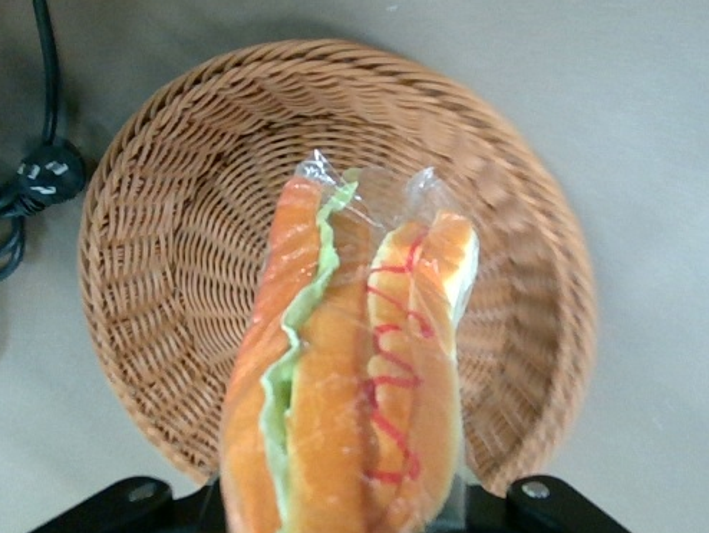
camera depth of the round reddish-brown wicker basket at column 162, row 236 (inches):
14.1
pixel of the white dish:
Not visible.
